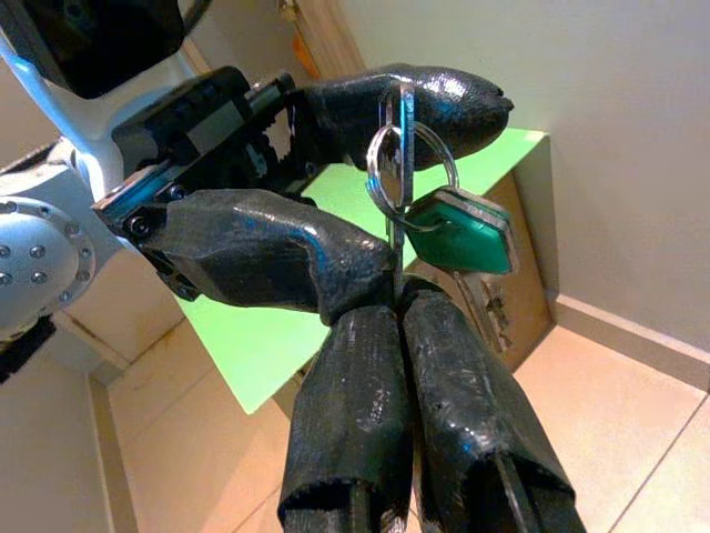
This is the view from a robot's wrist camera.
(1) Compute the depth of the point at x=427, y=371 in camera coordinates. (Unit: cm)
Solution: Approx. 6.6 cm.
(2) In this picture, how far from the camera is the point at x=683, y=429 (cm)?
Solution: Approx. 78.3 cm.
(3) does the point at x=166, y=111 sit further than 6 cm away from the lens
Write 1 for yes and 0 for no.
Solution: 1
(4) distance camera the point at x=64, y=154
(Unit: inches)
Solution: Approx. 6.9 in.
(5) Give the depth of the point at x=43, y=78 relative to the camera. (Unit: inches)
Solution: Approx. 4.8 in.
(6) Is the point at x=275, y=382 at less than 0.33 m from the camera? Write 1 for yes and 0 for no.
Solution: 0
